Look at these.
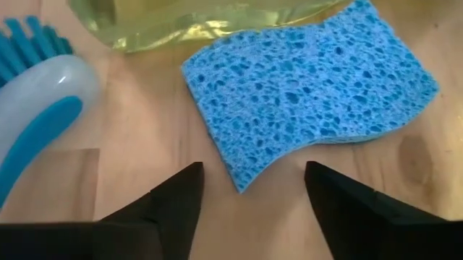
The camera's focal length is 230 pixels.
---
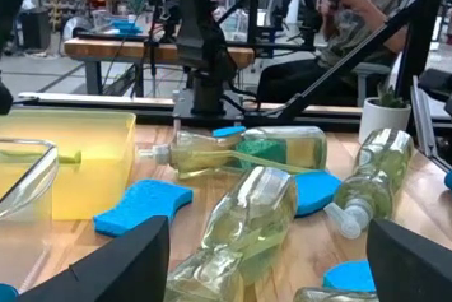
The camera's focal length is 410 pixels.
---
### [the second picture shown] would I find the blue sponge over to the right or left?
Left.

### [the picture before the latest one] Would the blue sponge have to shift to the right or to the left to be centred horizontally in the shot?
Left.

